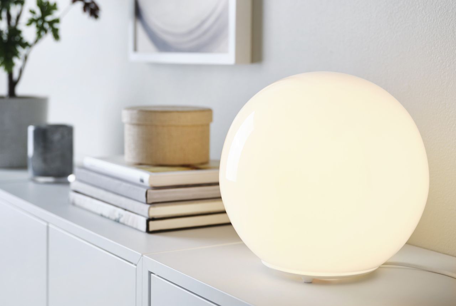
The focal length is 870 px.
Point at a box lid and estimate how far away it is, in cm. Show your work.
Pixel: (166, 115)
Endpoints: (122, 114), (211, 115)
Size in the image = sqrt((211 - 122)**2 + (115 - 114)**2) = 89 px
True size ~ 14.6 cm
Depth = focal length * true size / size in the image = 870 * 14.6 / 89 = 142.7 cm
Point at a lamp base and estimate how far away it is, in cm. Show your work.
Pixel: (319, 275)
Endpoints: (263, 264), (376, 268)
Size in the image = sqrt((376 - 263)**2 + (268 - 264)**2) = 113 px
True size ~ 14.0 cm
Depth = focal length * true size / size in the image = 870 * 14.0 / 113 = 107.8 cm
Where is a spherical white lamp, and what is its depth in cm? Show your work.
Pixel: (324, 176)
Endpoints: (234, 121), (413, 229)
Size in the image = sqrt((413 - 234)**2 + (229 - 121)**2) = 209 px
True size ~ 25.1 cm
Depth = focal length * true size / size in the image = 870 * 25.1 / 209 = 104.5 cm
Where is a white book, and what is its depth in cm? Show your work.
Pixel: (142, 219)
Endpoints: (70, 200), (228, 222)
Size in the image = sqrt((228 - 70)**2 + (222 - 200)**2) = 160 px
True size ~ 25.3 cm
Depth = focal length * true size / size in the image = 870 * 25.3 / 160 = 137.6 cm
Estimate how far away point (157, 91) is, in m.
1.844
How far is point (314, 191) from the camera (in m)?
1.026
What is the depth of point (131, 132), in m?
1.434
